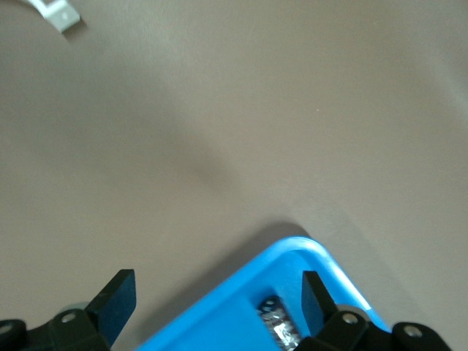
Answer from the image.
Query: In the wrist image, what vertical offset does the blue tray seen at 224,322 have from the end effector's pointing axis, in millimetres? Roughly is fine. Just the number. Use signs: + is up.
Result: -106
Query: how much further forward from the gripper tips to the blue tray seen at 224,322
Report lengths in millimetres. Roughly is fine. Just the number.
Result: 133
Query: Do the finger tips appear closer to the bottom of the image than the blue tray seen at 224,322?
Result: no
